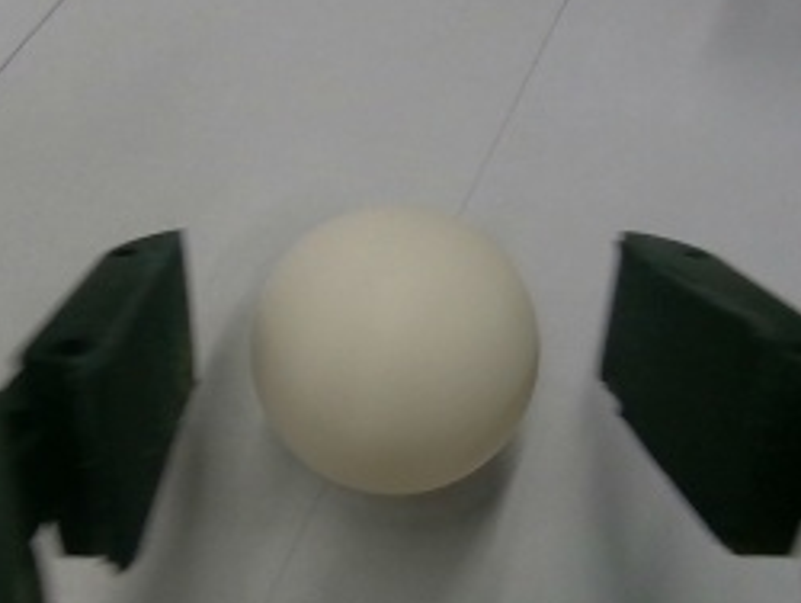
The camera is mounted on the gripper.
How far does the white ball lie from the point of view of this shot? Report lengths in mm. 83 millimetres
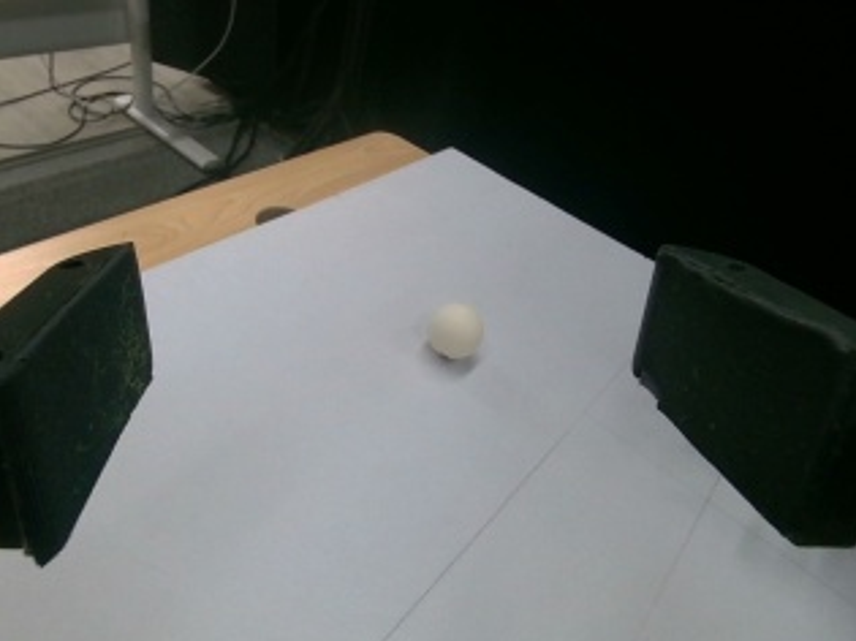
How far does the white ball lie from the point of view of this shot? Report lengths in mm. 412 millimetres
